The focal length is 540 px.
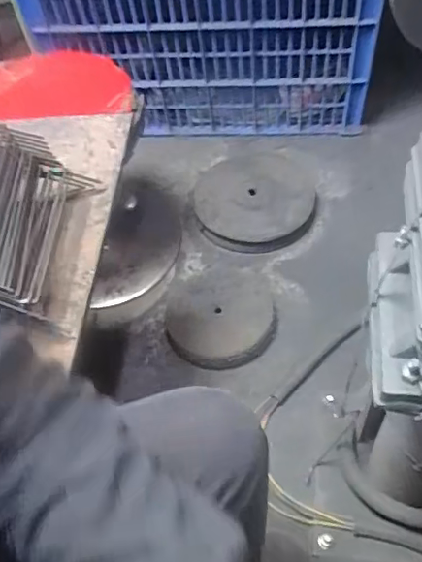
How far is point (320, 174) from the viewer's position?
1.399m

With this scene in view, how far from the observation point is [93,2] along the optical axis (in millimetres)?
1290

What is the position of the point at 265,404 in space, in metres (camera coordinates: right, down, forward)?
(0.102, 0.233, 0.990)

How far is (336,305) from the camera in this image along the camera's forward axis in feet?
3.729

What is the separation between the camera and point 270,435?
0.975m

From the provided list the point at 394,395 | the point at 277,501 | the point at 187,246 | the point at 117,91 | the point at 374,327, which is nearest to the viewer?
the point at 394,395

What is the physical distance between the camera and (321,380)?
3.308 feet

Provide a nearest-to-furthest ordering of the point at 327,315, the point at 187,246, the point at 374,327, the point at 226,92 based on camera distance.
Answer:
the point at 374,327
the point at 327,315
the point at 187,246
the point at 226,92

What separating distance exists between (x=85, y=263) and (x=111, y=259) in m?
0.629

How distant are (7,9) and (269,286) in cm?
132.7

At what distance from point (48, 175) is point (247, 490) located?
42.0cm

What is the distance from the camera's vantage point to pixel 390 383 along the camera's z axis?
468 millimetres

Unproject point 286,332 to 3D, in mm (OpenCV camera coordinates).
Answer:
(158, 110, 1107)

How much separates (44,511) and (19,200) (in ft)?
1.462

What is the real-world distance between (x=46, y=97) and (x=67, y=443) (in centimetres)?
91.5

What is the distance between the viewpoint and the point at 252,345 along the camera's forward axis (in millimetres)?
1033

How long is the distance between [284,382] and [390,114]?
0.833 meters

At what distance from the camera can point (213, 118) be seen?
1510 mm

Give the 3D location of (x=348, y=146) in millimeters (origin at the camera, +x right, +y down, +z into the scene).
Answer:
(370, -353, 1471)

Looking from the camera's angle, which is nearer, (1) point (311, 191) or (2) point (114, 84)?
(2) point (114, 84)

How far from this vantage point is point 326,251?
1.256 metres

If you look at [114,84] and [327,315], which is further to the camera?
[327,315]

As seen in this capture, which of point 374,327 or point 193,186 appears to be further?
point 193,186
